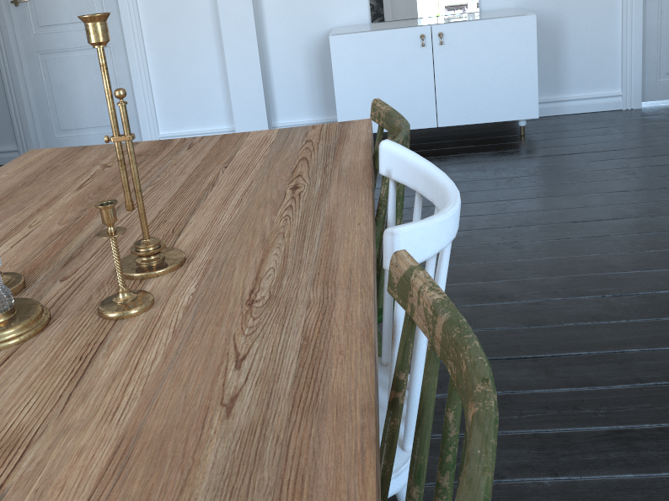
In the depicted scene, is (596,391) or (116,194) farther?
(596,391)

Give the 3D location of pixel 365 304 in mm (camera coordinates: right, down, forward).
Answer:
(40, 70, 995)

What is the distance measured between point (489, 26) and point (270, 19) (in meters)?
1.46

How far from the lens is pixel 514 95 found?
4380 millimetres

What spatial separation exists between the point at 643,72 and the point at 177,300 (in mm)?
4607

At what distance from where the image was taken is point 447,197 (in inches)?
42.8

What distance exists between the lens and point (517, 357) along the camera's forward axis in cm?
222

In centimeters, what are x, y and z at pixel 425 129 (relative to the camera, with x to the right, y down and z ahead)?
(62, -82, 497)

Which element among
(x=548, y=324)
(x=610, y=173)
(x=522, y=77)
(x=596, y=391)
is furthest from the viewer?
(x=522, y=77)

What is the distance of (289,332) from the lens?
949 mm

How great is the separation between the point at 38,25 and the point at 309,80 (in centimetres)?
192

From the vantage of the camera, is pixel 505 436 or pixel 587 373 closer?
pixel 505 436

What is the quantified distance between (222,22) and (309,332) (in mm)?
4070

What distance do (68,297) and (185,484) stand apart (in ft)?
1.72

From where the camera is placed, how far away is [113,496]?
69 centimetres

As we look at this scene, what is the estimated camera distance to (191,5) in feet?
15.7

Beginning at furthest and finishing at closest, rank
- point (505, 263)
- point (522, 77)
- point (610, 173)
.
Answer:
1. point (522, 77)
2. point (610, 173)
3. point (505, 263)

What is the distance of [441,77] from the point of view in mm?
4358

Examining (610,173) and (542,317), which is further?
(610,173)

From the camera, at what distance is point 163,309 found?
1.05 m

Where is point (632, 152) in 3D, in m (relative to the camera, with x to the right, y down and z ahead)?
(1.59, -0.52, 3.99)

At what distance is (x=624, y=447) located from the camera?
1805mm

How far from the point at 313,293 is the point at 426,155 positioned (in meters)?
3.41
